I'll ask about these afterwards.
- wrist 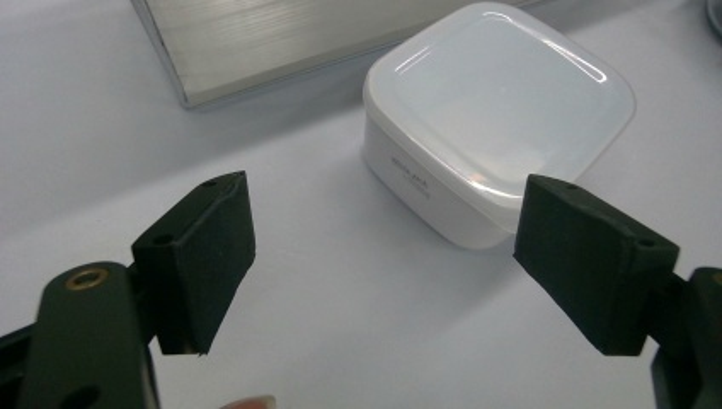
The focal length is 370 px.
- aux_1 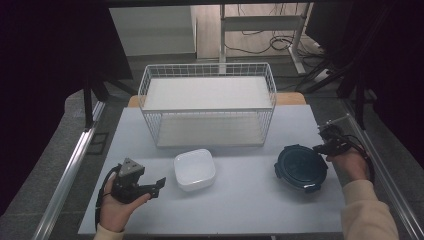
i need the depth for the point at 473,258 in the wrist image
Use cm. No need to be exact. 21 centimeters
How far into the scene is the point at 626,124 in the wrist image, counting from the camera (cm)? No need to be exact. 18 centimeters
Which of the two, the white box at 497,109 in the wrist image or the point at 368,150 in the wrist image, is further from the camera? the point at 368,150 in the wrist image
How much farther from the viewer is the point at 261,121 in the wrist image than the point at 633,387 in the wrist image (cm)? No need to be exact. 6 centimeters
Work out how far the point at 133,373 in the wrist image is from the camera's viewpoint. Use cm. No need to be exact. 5 centimeters
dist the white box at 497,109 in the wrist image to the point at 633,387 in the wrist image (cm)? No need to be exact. 16 centimeters
